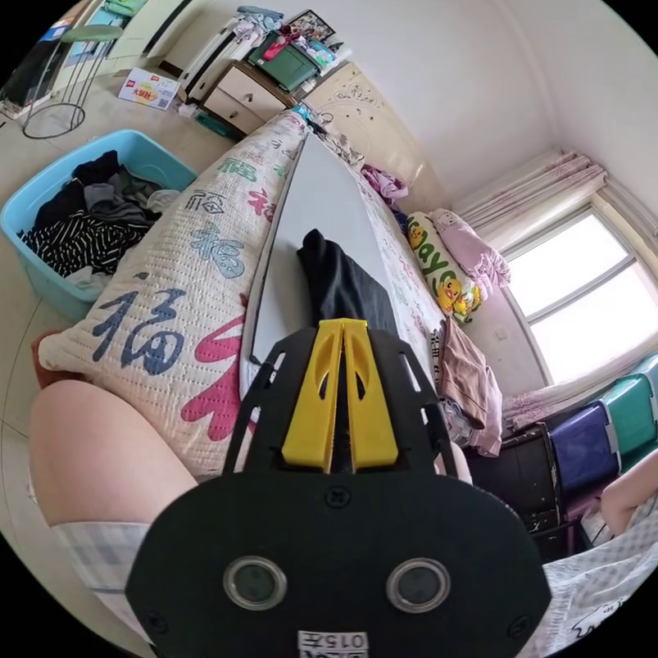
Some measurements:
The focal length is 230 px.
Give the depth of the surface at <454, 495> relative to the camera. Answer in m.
0.044 metres
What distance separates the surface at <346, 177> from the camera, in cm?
116.8 centimetres
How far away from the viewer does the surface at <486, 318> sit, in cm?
180.3 centimetres
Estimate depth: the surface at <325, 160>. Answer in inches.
39.4 inches
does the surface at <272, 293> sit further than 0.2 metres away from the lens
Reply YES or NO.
YES
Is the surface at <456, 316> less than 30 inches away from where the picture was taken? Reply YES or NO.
NO
